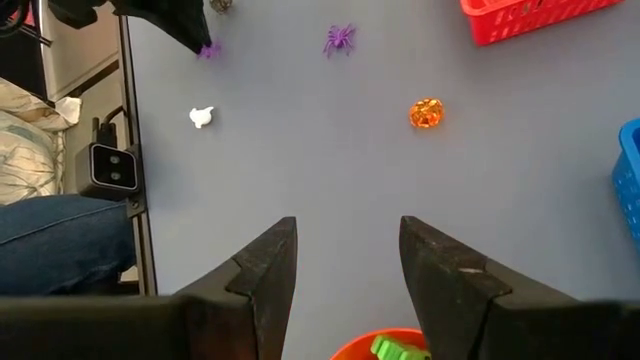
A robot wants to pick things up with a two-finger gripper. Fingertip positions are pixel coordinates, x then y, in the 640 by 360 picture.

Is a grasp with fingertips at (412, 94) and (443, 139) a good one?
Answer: Yes

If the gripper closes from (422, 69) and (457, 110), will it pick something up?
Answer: No

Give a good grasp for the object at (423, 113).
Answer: [[395, 123], [459, 108]]

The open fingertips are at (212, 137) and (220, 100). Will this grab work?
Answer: No

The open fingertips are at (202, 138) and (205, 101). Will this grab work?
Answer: Yes

